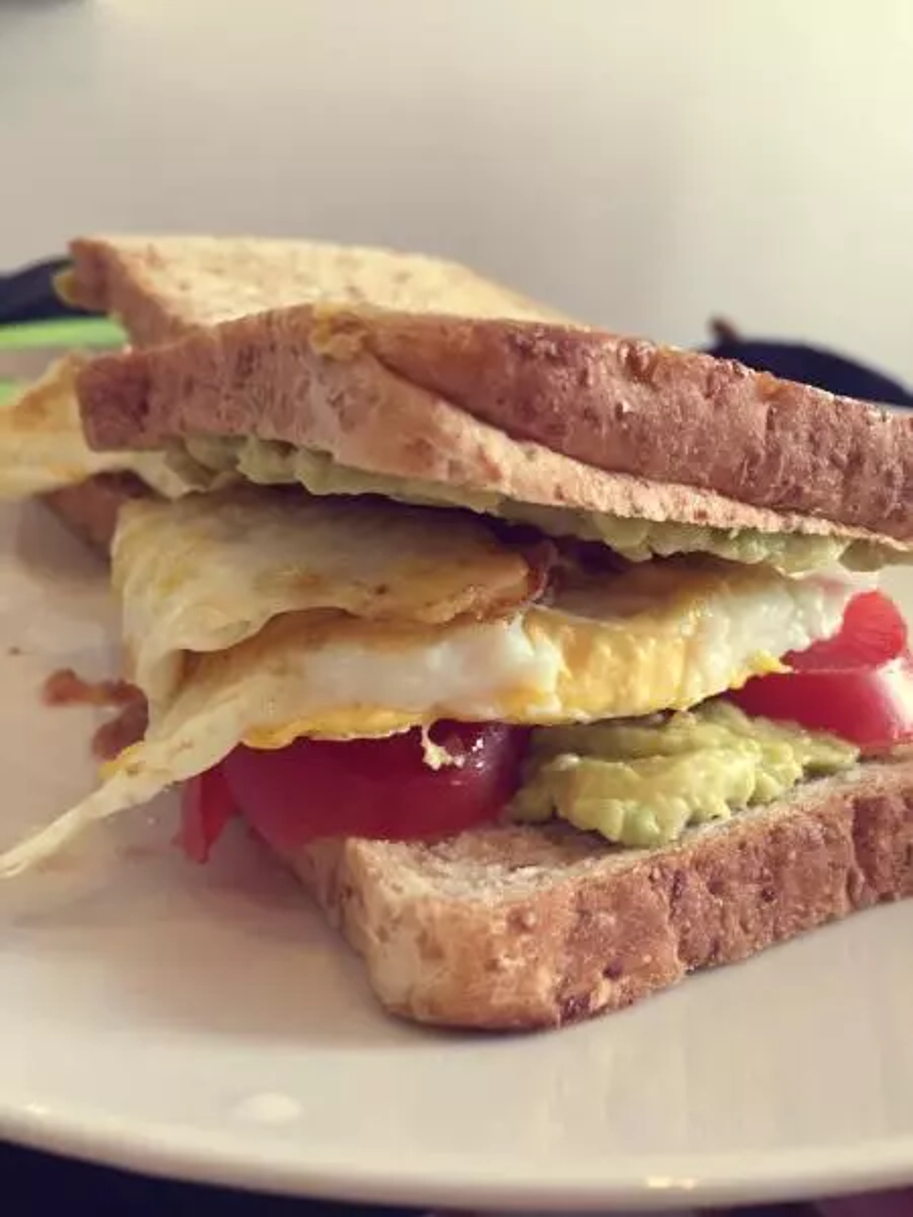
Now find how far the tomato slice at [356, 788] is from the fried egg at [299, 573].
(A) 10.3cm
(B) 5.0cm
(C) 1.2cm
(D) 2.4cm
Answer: (D)
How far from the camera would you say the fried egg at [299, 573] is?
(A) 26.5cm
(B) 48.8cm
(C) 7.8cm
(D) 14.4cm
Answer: (A)
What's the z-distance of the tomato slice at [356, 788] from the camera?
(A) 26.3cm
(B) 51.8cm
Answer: (A)
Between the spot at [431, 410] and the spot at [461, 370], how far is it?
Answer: 0.5cm
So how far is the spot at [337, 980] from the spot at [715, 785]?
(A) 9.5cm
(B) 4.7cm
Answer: (B)
